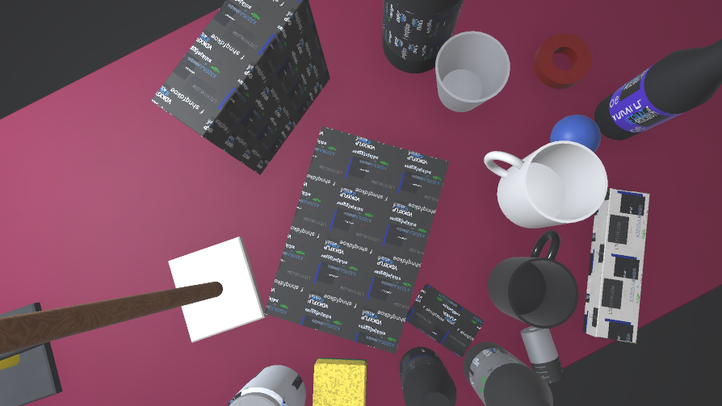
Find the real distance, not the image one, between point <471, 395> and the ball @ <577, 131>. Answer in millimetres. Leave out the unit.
343
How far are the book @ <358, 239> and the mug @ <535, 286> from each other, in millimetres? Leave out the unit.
230
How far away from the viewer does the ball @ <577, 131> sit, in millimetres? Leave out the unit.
553
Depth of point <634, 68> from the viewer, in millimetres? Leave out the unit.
615
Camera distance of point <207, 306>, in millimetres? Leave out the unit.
588
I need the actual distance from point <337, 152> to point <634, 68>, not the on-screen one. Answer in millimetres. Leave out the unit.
404
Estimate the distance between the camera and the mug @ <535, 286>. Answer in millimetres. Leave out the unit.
586
